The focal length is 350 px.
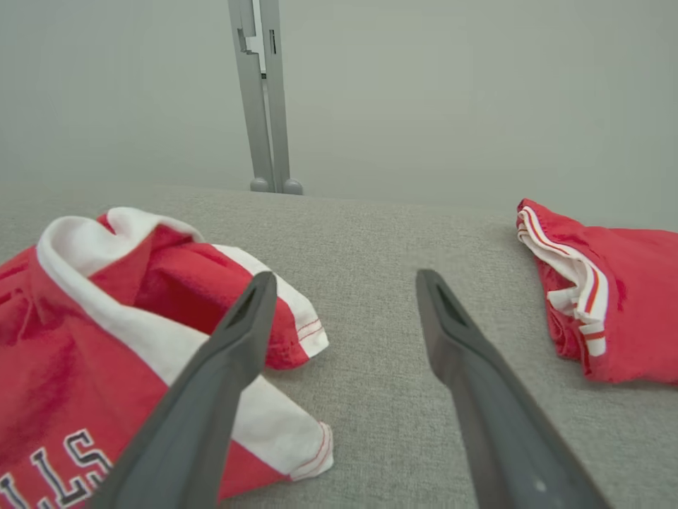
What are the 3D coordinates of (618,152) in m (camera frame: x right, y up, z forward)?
(0.488, 0.178, 0.604)

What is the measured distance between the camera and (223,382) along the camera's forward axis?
2.78 inches

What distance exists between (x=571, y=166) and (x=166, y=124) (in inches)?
29.97

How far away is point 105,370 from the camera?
123 millimetres

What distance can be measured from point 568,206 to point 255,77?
631 mm

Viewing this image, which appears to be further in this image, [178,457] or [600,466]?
[600,466]

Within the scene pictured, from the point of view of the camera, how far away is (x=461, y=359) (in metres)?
0.078

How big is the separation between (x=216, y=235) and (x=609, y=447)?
30.2 centimetres

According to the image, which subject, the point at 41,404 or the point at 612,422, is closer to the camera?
the point at 41,404

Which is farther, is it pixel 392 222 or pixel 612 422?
pixel 392 222

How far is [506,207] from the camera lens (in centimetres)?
68.6

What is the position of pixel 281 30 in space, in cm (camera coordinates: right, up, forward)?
(-9.3, 36.2, 55.5)

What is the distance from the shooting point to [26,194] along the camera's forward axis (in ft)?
1.255

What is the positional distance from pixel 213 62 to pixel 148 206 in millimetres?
371

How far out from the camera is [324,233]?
0.321 meters

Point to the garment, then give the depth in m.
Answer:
(22, 353), 0.128 m

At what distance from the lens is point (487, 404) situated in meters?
0.068

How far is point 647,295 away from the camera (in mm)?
222
